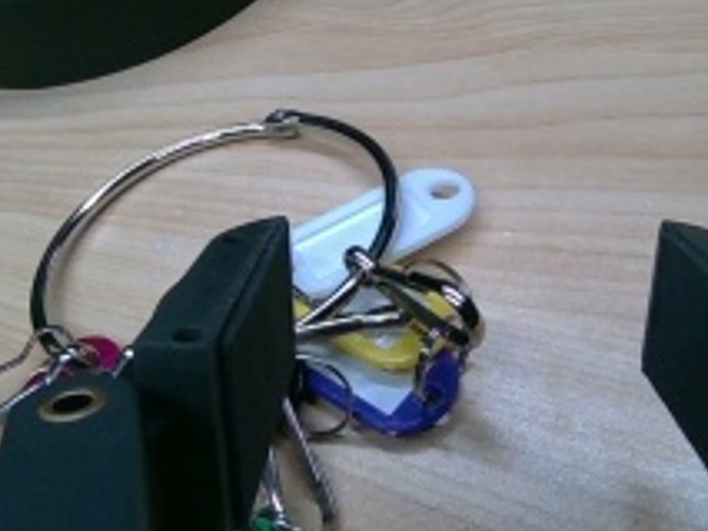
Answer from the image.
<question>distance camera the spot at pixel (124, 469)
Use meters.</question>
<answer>0.061 meters</answer>
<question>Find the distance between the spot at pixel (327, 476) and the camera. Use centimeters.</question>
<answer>13.2 centimeters</answer>
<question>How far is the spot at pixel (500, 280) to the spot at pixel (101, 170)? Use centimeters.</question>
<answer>11.8 centimeters</answer>
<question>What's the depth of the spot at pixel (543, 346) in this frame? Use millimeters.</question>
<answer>138 millimeters</answer>
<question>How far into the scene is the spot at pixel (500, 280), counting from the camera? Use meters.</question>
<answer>0.150 meters</answer>
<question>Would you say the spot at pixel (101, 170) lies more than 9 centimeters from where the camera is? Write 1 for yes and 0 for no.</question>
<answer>1</answer>
